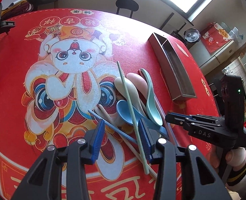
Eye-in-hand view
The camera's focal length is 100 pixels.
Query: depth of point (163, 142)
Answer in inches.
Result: 3.0 in
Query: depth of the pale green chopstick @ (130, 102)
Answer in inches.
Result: 7.2 in
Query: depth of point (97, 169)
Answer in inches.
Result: 5.3 in
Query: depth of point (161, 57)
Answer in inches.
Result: 11.9 in
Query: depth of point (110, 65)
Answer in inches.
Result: 9.0 in
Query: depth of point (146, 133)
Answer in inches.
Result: 3.6 in
